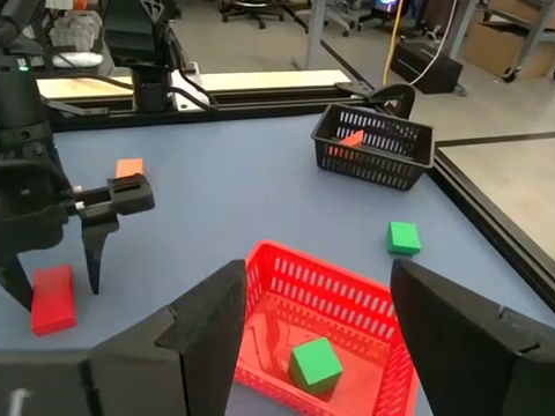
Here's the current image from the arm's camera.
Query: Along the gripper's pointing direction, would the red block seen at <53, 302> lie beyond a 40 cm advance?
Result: no
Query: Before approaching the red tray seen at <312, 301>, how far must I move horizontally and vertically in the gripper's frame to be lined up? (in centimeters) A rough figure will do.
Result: right: 2 cm / down: 14 cm
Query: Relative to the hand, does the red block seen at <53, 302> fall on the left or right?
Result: left
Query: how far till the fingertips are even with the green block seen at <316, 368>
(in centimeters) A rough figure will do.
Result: 12 cm
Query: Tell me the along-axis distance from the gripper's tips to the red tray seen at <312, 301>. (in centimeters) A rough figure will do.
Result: 19 cm
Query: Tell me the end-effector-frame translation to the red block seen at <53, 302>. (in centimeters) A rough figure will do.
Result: left: 20 cm / down: 13 cm / forward: 17 cm
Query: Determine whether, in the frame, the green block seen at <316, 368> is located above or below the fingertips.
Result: below
